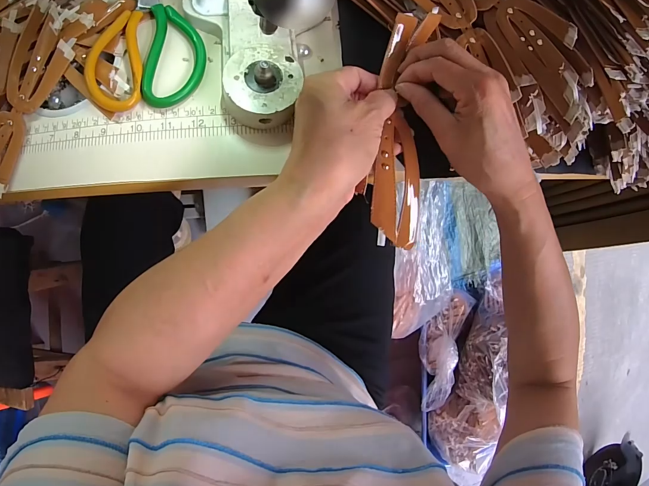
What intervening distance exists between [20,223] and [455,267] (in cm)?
128.9

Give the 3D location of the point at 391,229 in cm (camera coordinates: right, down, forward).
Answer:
(5.0, -1.0, 26.9)

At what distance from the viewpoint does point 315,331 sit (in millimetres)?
455

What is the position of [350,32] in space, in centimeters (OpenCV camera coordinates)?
(3.0, -18.7, 29.2)

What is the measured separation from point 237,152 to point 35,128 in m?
0.184

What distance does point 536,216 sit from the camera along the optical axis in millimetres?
230

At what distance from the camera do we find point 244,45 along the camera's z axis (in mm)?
247

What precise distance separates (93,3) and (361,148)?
0.934ft

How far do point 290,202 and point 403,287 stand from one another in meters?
0.688

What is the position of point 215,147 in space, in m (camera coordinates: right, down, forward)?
(-0.083, -0.073, 0.267)

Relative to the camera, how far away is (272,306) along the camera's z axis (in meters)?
0.529

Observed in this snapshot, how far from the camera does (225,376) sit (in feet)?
1.014

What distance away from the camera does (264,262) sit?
22.5cm

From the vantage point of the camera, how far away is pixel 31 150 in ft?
0.751

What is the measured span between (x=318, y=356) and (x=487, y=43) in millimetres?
357

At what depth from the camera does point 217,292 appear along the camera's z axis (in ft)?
0.707

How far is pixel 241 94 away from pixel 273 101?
0.93 inches

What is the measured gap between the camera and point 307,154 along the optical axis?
0.698 feet
